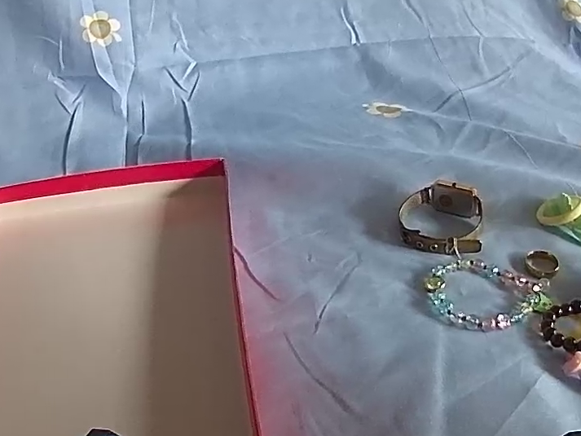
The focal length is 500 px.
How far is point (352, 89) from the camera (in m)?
0.51
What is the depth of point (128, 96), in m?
0.47
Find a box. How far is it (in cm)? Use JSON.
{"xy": [75, 305], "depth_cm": 27.2}
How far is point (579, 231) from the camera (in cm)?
31.2
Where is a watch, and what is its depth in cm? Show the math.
Location: (451, 198)
Edges: (398, 217), (482, 217)
Size in pixels = 482 - 398 = 84 px
Actual size ≈ 6.0 cm
Depth = focal length · actual size / size in pixels = 500 · 6.0 / 84 = 35.7 cm
